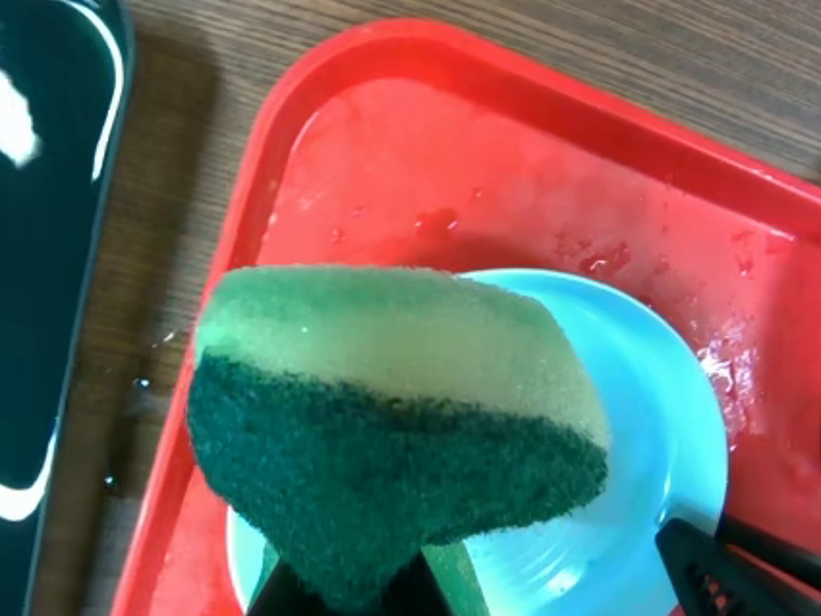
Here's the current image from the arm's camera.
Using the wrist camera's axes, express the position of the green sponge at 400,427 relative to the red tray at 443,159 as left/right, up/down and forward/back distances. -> left: 0.9 inches, down: 2.6 inches, back: 5.6 inches
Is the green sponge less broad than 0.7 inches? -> no
